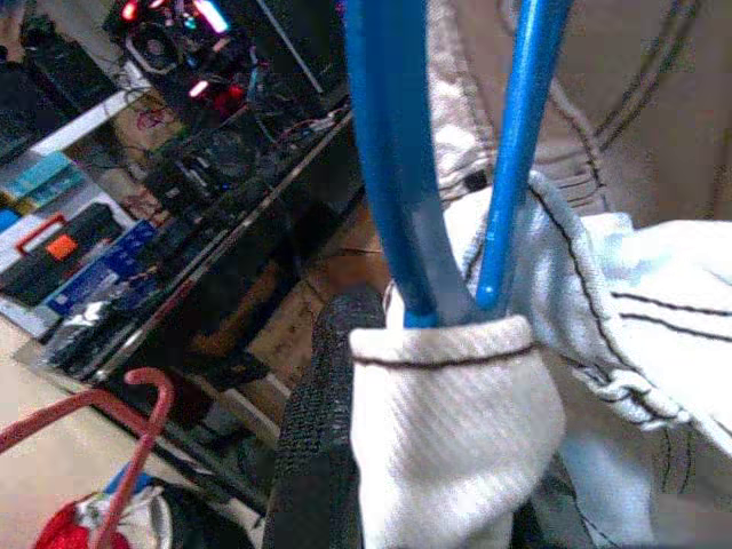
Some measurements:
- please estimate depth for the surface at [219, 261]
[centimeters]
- 73.2 centimeters
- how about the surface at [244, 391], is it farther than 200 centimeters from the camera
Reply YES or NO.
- NO
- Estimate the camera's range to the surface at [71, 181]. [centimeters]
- 105.3 centimeters
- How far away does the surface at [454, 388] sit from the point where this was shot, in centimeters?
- 6.1 centimeters
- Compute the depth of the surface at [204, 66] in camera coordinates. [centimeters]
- 101.0 centimeters
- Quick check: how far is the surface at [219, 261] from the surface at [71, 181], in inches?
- 22.6 inches
